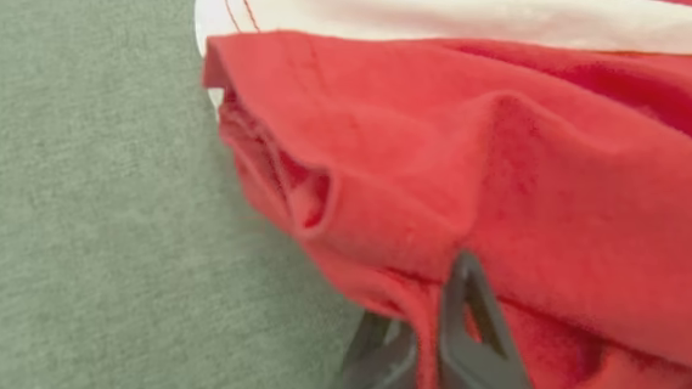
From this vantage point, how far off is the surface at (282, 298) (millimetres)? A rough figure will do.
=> ~150mm
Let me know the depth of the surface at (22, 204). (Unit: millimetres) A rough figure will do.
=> ~171mm
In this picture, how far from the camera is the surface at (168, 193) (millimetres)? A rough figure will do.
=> ~173mm
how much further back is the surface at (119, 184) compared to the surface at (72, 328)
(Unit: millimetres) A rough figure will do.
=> ~29mm
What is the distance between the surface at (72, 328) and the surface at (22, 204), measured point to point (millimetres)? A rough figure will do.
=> ~45mm
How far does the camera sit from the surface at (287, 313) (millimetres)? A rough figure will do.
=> ~148mm
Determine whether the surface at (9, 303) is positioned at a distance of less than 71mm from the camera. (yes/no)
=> No
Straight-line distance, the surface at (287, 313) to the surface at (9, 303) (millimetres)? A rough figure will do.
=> ~68mm
